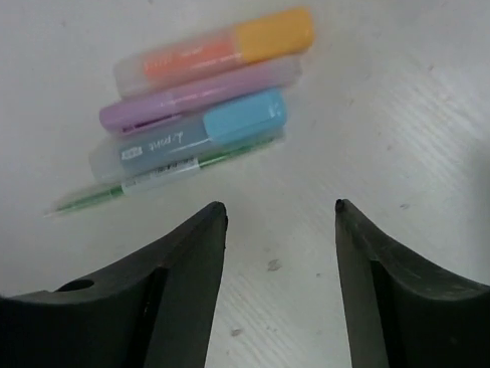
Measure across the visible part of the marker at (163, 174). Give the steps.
True span ≈ 14.7 cm
Endpoints: (46, 212), (274, 140)
Apparent span = sqrt((274 - 46)^2 + (212 - 140)^2) = 239 px
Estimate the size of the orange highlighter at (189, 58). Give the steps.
True span ≈ 12.3 cm
Endpoints: (116, 79), (313, 25)
Apparent span = sqrt((313 - 116)^2 + (79 - 25)^2) = 204 px
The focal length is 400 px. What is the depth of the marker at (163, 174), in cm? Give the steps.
Distance = focal length * true span / apparent span = 400 * 14.7 / 239 = 24.6 cm
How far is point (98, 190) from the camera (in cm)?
23.9
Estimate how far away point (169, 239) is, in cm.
10.3
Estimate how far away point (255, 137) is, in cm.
22.7
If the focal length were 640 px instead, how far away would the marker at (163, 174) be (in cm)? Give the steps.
Distance = focal length * true span / apparent span = 640 * 14.7 / 239 = 39.4 cm
